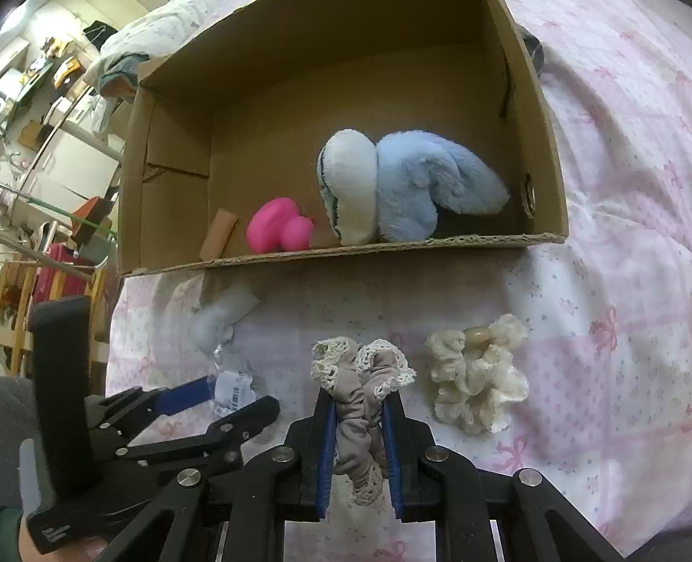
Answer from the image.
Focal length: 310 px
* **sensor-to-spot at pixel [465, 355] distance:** 12.7cm
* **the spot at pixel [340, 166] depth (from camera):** 12.7cm
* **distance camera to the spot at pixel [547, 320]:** 13.4cm
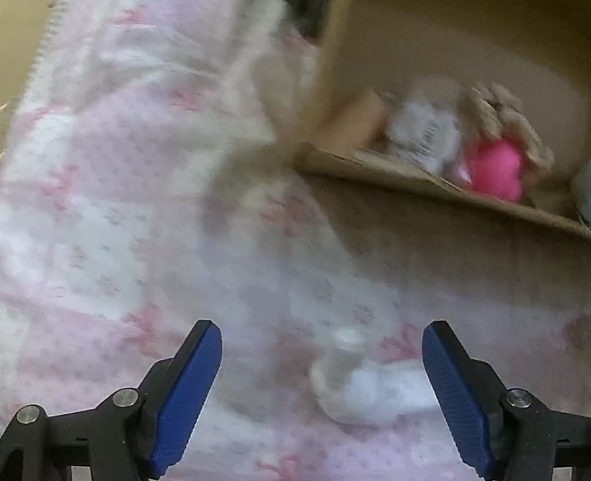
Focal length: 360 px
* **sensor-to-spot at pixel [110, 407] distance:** 6.9cm
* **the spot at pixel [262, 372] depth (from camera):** 15.7cm
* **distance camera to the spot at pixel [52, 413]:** 12.3cm
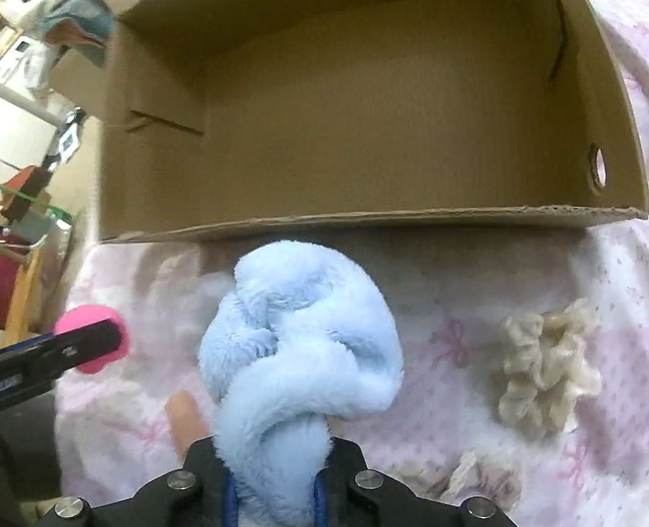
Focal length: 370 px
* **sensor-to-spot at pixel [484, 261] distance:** 17.8cm
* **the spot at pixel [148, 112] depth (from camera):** 23.3cm
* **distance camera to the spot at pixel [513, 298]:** 16.5cm
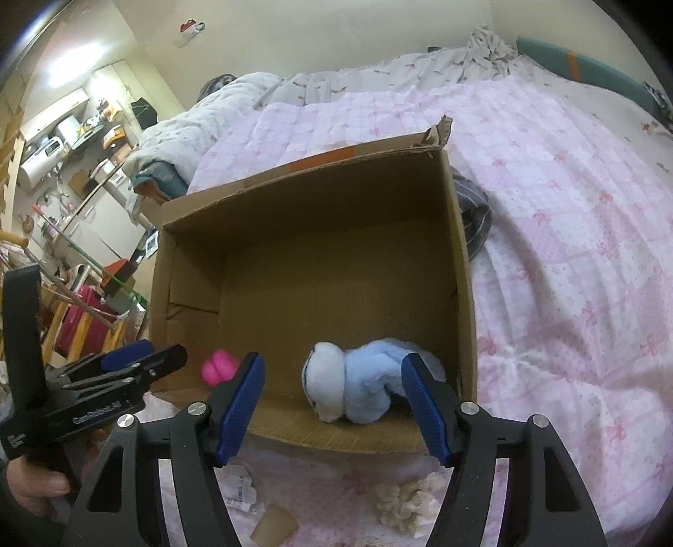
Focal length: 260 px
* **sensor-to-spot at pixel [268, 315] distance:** 27.8cm
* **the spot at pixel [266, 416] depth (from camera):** 18.6cm
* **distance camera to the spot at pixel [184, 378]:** 24.1cm
